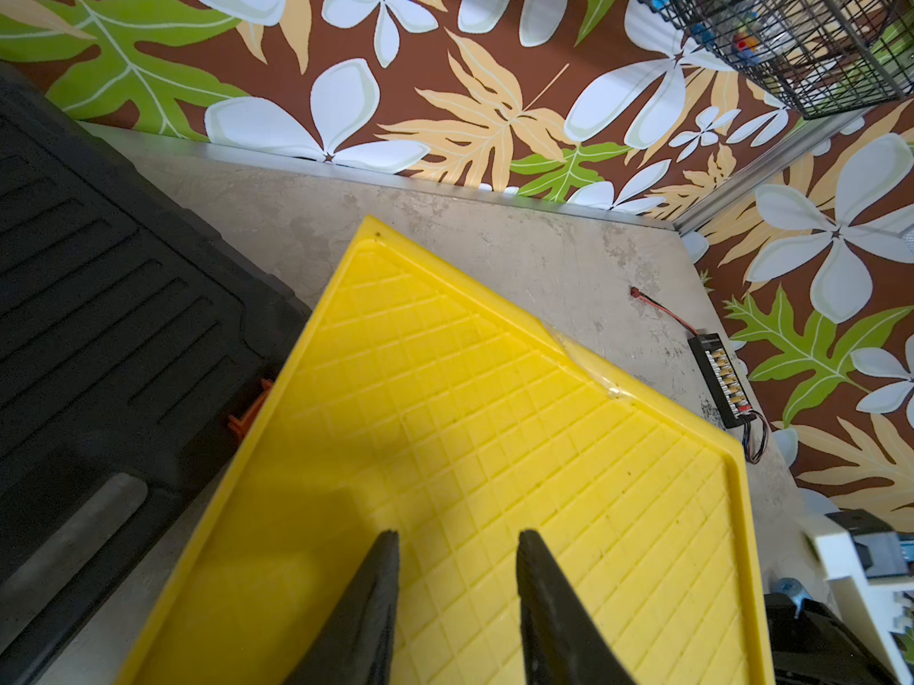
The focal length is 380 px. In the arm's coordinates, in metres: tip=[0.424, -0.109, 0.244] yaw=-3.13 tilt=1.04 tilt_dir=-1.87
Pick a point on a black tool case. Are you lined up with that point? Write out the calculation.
Black tool case: at (102, 329)
Going straight down, the gripper lands at: (420, 553)
Error right in the picture: about -0.137 m
Error up in the picture: about 0.099 m
Picture right, in the arm's axes = (cos(yaw), sin(yaw)) = (cos(-3.13), sin(-3.13)) = (-1.000, -0.012)
Picture up, in the arm's axes = (-sin(yaw), cos(yaw)) = (0.012, -1.000)
Move = error right * picture right + error up * picture up = -0.137 * (-1.000, -0.012) + 0.099 * (0.012, -1.000) = (0.138, -0.097) m
Target = tip + move = (0.424, -0.109) + (0.138, -0.097) = (0.562, -0.206) m
Length of the move = sqrt(0.138^2 + (-0.097)^2) = 0.169 m
Lined up (within 0.02 m)? 0.169 >= 0.02, so no
